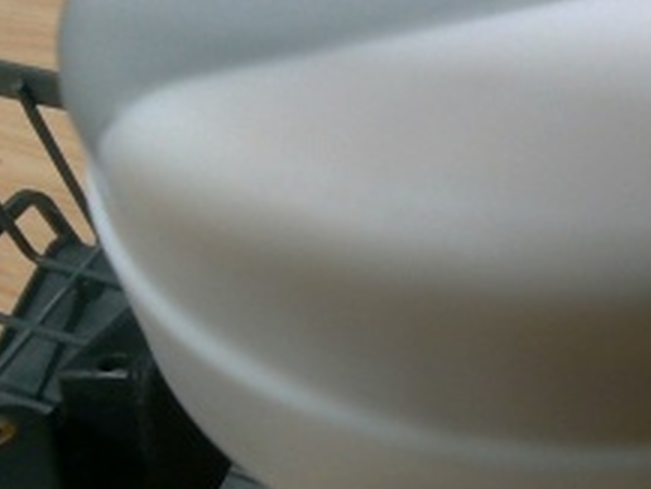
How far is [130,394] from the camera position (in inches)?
2.78

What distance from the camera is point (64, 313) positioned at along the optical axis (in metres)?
0.200

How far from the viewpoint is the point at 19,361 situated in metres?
0.196

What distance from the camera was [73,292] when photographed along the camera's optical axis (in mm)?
200

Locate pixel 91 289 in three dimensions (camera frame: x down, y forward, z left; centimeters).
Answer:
(1.3, 20.0, 6.6)

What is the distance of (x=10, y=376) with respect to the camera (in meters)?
0.195

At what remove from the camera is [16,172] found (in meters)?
0.306

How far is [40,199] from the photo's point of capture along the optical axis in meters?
0.203

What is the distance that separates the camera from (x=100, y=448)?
0.073 metres

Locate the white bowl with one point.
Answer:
(565, 256)
